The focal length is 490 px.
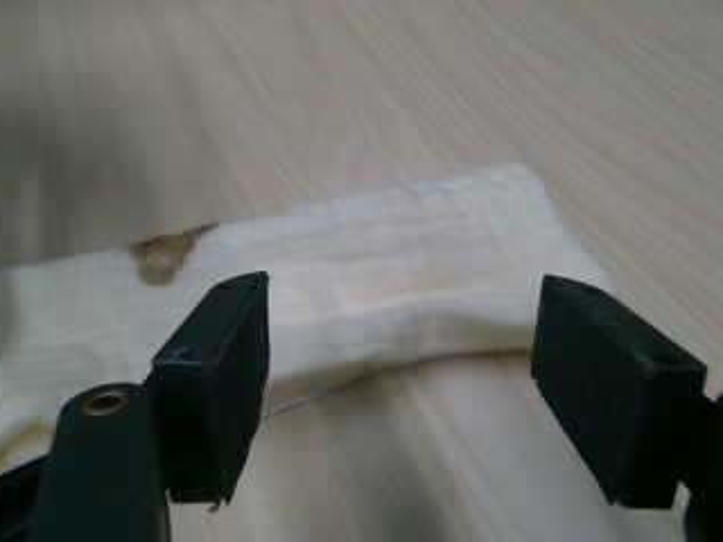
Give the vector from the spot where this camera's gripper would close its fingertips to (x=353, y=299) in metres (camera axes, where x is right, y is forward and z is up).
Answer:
(-0.010, 0.051, -0.003)

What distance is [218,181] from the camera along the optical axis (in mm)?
198

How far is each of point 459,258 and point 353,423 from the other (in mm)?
70

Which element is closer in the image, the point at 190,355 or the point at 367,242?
the point at 190,355

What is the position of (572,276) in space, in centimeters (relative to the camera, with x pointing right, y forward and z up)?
(7.4, 17.4, -0.2)

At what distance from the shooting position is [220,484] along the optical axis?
2.69 inches

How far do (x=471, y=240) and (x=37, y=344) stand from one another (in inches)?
5.61

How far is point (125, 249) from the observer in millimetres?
161

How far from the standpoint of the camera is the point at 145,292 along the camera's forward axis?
0.151 meters

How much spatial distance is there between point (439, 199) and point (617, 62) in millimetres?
143

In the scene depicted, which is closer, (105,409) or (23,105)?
(105,409)

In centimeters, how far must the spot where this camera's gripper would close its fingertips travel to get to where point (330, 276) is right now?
5.7

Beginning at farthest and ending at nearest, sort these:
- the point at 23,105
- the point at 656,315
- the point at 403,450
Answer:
1. the point at 23,105
2. the point at 656,315
3. the point at 403,450

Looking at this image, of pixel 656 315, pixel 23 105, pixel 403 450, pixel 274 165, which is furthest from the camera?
pixel 23 105

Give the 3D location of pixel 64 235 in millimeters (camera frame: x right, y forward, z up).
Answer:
(-112, 182, 13)

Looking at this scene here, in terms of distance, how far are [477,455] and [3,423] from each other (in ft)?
0.399

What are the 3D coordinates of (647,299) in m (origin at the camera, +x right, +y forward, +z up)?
(0.100, 0.172, -0.010)

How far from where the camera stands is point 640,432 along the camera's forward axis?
0.201 feet

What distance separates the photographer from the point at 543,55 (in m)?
0.249

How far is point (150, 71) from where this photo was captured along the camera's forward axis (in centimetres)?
23.8

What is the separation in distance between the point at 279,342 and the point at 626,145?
17.2cm

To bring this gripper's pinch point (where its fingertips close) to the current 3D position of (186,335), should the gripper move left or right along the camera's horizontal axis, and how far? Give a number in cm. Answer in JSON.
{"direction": "left", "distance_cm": 3.3}

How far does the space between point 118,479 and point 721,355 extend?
18.1cm

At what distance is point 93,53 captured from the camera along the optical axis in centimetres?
24.6

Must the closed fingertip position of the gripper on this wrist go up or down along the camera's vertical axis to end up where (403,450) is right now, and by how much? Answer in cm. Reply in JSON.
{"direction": "down", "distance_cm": 4.6}

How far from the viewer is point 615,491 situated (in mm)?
65

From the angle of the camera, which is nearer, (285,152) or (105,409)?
(105,409)
